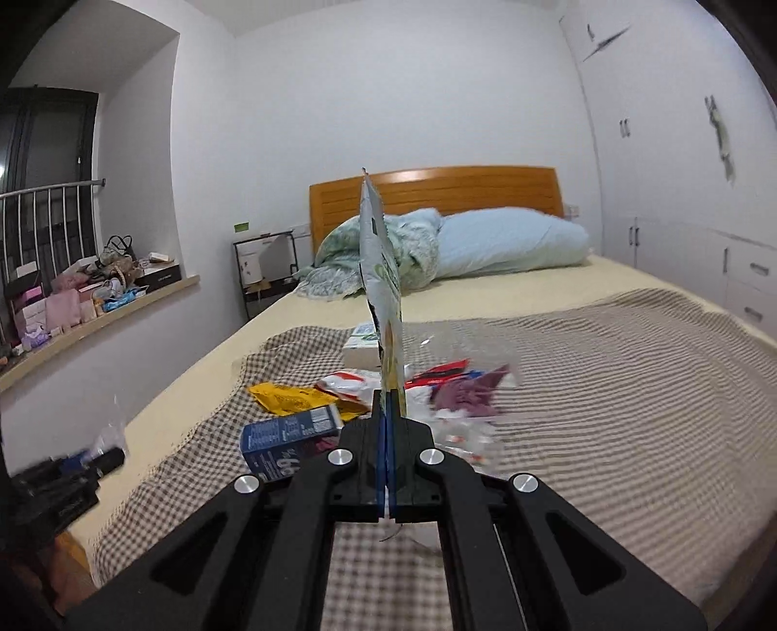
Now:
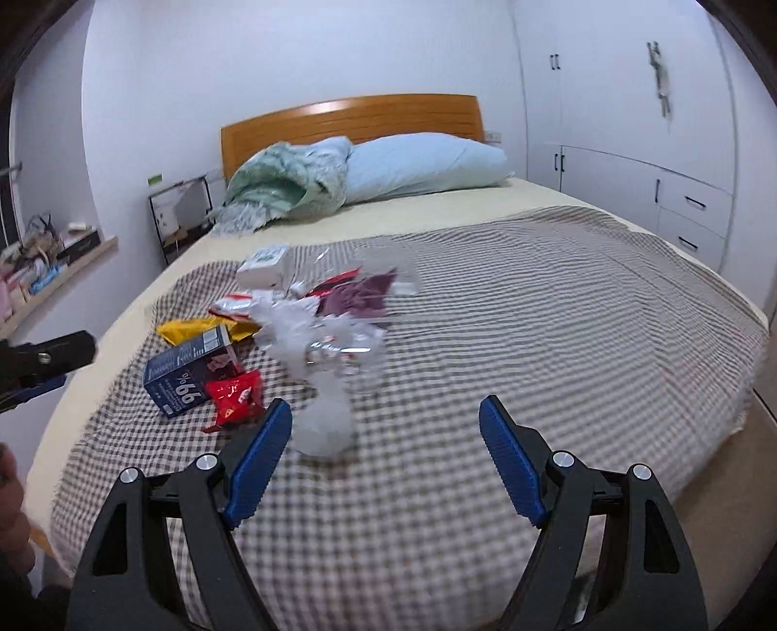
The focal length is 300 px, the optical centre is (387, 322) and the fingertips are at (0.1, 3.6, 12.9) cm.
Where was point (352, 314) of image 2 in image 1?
[469, 411]
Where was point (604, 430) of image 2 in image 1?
[679, 521]
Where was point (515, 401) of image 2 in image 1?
[610, 498]
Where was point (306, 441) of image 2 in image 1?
[424, 535]
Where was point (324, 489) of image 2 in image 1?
[433, 576]
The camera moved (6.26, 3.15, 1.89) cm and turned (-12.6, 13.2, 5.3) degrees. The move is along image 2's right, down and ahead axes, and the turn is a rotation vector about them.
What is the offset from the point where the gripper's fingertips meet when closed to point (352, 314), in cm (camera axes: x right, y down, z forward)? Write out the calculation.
Match in image 1: (469, 411)
Lens distortion: too large to triangulate
Depth ≈ 36.7 cm
Right of the camera = (x − centre x) × depth ÷ focal length = (352 − 387) × 36.7 ÷ 300 = -4.3 cm
Down from the camera = (y − centre y) × depth ÷ focal length = (314 − 322) × 36.7 ÷ 300 = -1.0 cm
Offset = (right, down, depth) − fingertips = (-4.3, -1.0, 36.7) − (0.1, 3.6, 12.9) = (-4.4, -4.6, 23.8) cm
Between the fingers? no
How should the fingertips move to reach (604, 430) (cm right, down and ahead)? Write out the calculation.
Match in image 1: (679, 521)
Lens distortion: too large to triangulate
Depth ≈ 22.5 cm
Right of the camera ≈ 21.4 cm
Down from the camera ≈ 10.7 cm
Offset = (right, down, depth) − fingertips = (21.4, 10.7, 22.5) − (0.1, 3.6, 12.9) = (21.3, 7.1, 9.6) cm
Between the fingers? no
